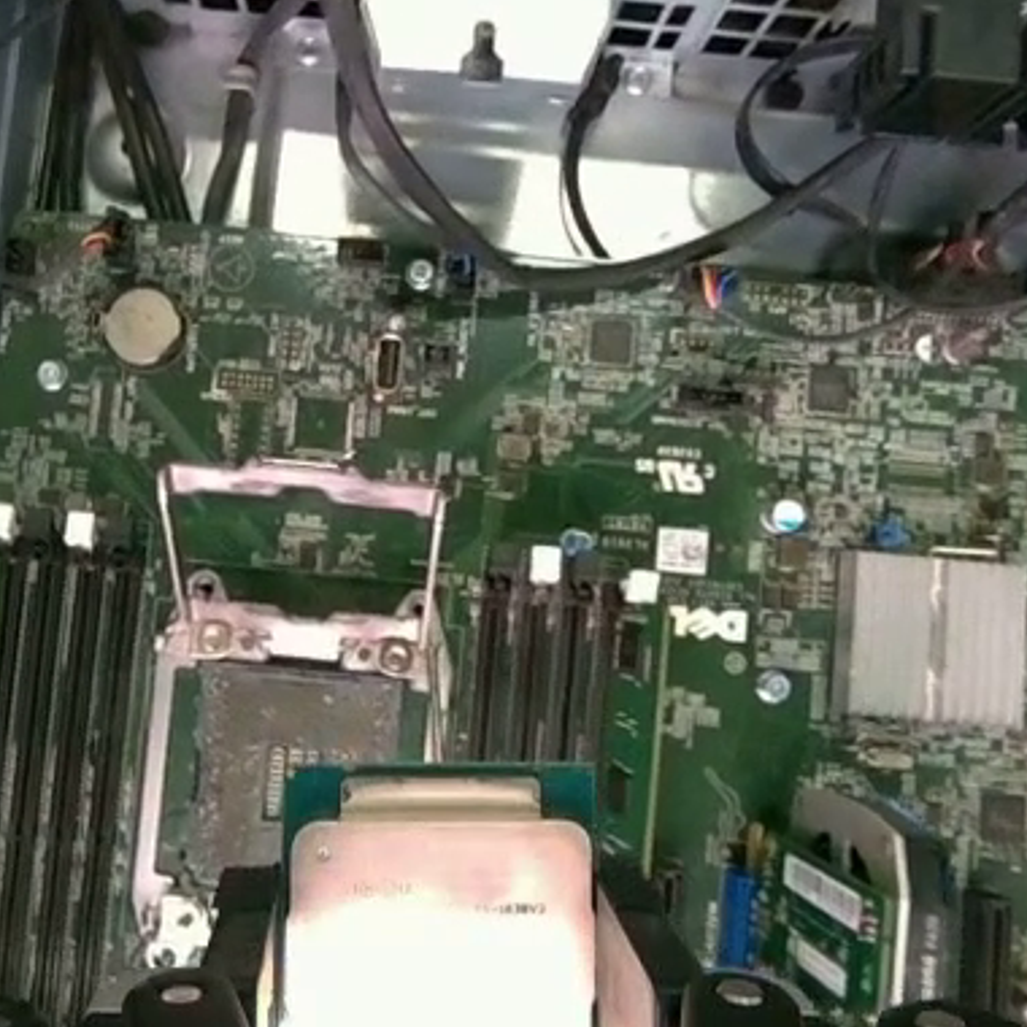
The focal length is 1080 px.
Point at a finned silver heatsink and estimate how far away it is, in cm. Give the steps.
Position in the image: (931, 625)
Edges: (839, 634), (1025, 646)
Apparent size = √((1025 - 839)² + (646 - 634)²) = 186 px
Real size ≈ 4.6 cm
Depth = focal length × real size / apparent size = 1080 × 4.6 / 186 = 26.7 cm
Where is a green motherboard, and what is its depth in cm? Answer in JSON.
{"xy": [631, 509], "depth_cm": 27.9}
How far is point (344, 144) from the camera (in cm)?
27.6
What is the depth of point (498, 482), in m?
0.28
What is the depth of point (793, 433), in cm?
28.0
